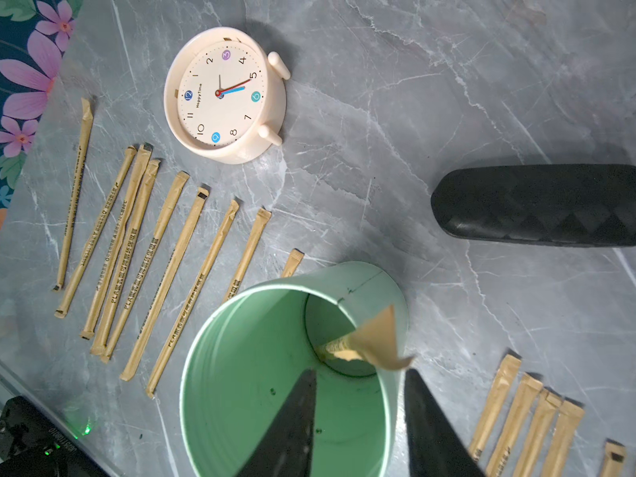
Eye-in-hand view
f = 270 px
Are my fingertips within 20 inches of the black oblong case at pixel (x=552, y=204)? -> yep
